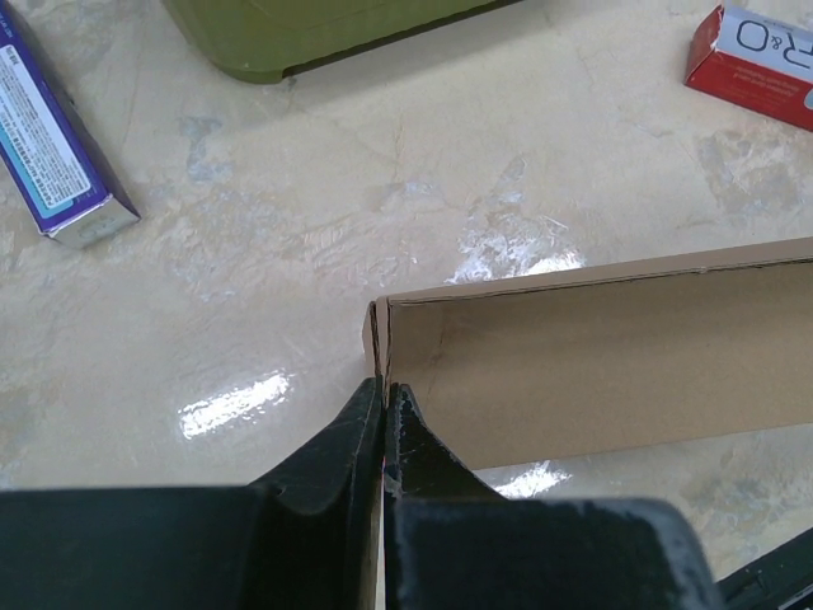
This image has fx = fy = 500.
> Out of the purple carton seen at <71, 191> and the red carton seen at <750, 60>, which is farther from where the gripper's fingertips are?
The red carton.
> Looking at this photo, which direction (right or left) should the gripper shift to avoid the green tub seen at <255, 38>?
Right.
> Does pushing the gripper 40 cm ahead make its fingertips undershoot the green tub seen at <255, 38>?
Nope.
